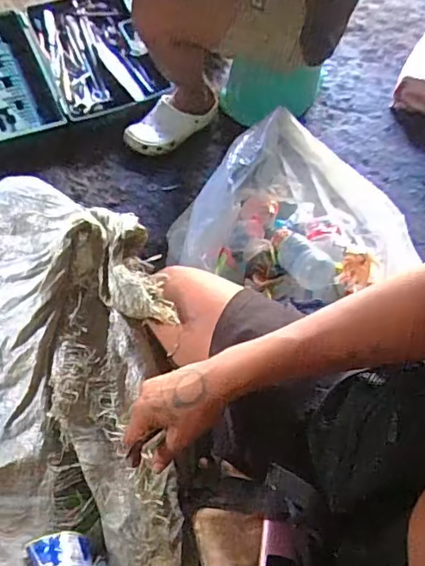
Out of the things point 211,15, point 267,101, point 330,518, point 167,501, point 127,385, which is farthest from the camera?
point 267,101

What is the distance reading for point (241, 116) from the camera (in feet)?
5.05

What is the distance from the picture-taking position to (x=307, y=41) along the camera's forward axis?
4.275 ft

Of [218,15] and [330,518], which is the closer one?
[330,518]

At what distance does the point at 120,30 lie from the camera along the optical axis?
1.56 m

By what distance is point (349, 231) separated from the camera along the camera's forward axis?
1.15 m

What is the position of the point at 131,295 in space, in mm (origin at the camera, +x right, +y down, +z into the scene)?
(-98, 18, 623)

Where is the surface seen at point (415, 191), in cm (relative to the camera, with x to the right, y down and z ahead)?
(50.1, -21.0, 142.4)

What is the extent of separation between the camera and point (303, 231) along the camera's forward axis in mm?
1177

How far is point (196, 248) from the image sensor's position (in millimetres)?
942

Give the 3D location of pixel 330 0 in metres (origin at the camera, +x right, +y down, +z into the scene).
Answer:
(0.246, -0.597, 1.310)

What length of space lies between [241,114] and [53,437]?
1147mm

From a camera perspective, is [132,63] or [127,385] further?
[132,63]

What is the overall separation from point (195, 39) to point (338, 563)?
997 millimetres

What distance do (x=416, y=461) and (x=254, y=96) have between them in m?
1.21

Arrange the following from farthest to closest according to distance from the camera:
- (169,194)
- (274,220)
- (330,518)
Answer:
(169,194)
(274,220)
(330,518)

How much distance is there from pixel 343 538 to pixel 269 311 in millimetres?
264

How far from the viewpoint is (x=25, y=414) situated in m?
0.62

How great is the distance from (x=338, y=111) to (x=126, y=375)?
116.2cm

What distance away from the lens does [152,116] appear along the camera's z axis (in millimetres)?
1417

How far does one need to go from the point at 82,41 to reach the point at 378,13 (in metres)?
0.86

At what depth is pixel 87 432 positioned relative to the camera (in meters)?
0.61

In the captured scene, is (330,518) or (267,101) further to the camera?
(267,101)
